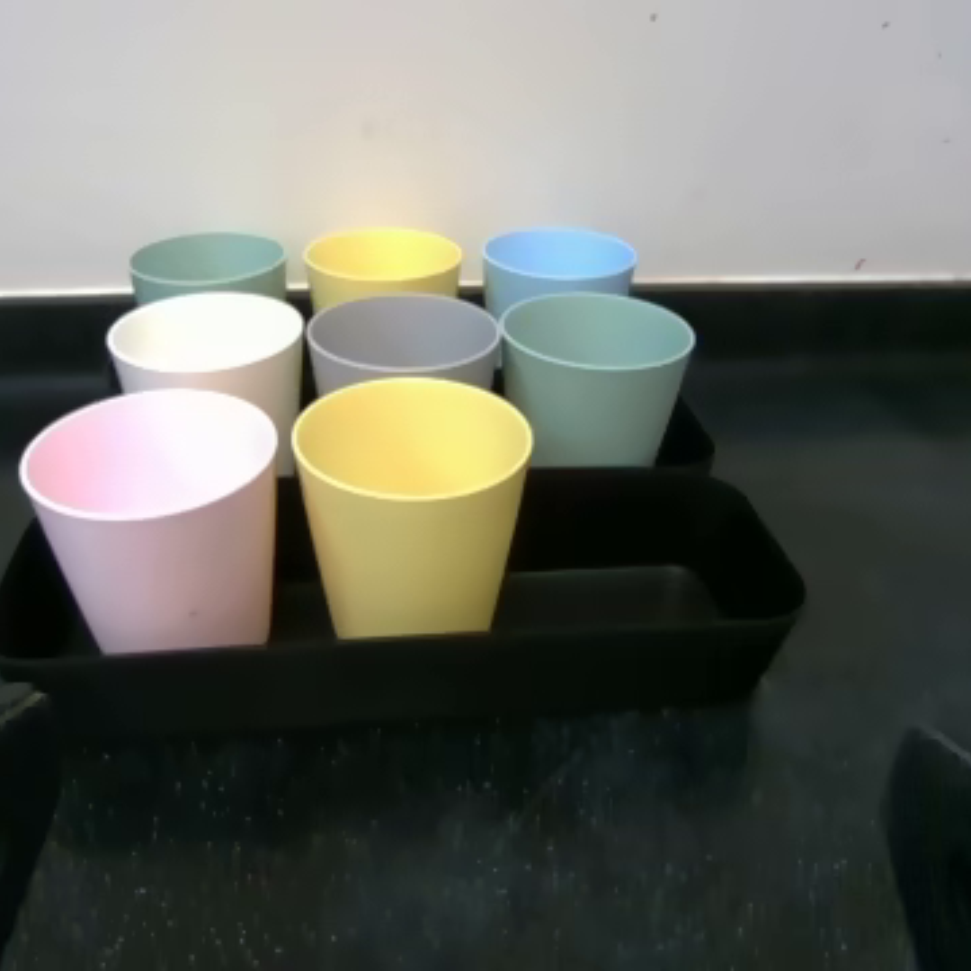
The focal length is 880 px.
Q1. I'm curious how wide the pink cup @ column 149, row 484 is. Reply in plain English.
A1. Measured across, the pink cup @ column 149, row 484 comes to 66mm.

Q2. Would you mind estimating how wide the yellow cup @ column 411, row 443 is? Reply in plain English.
A2. For the yellow cup @ column 411, row 443, the width is 64mm.

Q3. What depth would a depth sensor at the camera report for the black tray @ column 651, row 597? Reply in plain English.
A3. The black tray @ column 651, row 597 lies at roughly 349mm from the camera.

Q4. What's the camera's distance to the grey cup @ column 405, row 335? Reply in plain English.
A4. The camera sees the grey cup @ column 405, row 335 at a depth of 386mm.

Q5. Measure how far the pink cup @ column 149, row 484 and the grey cup @ column 405, row 335 are from each other. Reply in plain English.
A5. In the real scene, the pink cup @ column 149, row 484 and the grey cup @ column 405, row 335 are separated by 138mm, point to point.

